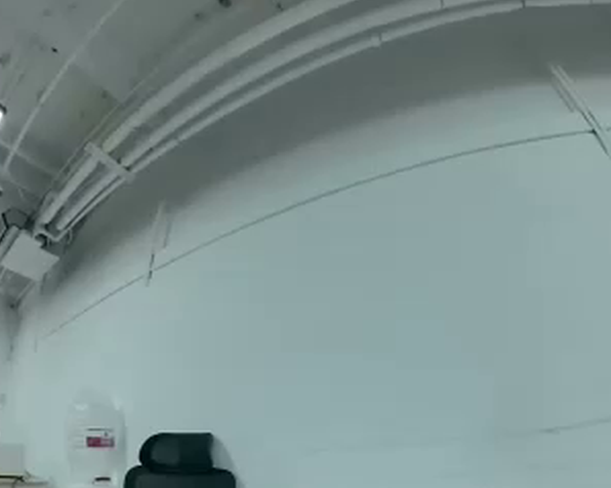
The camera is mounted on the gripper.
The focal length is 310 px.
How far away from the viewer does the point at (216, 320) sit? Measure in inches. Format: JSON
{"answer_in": 56.9}

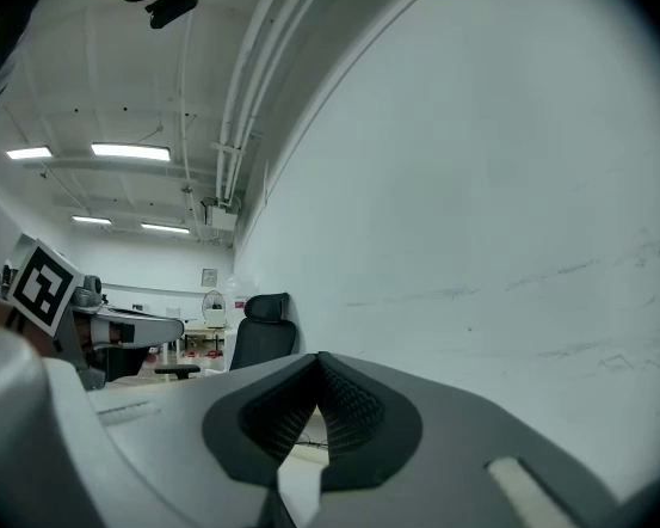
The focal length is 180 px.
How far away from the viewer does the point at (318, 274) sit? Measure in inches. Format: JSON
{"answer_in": 27.9}

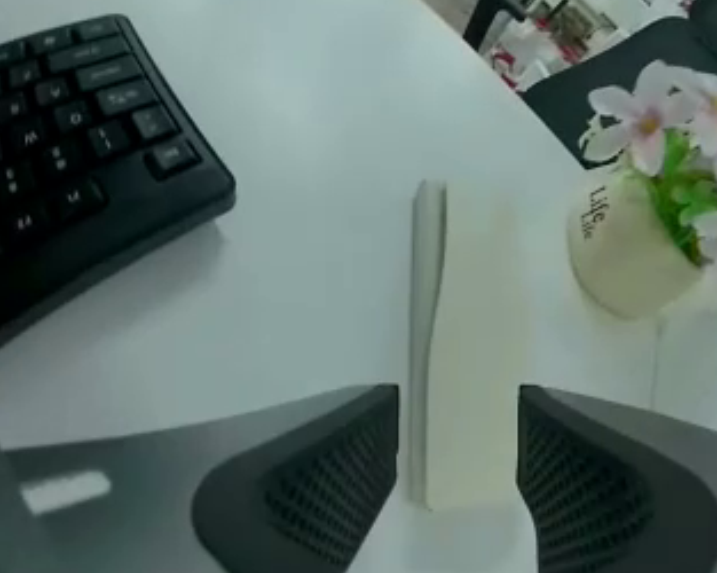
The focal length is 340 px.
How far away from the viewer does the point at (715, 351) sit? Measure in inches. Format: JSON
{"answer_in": 7.1}

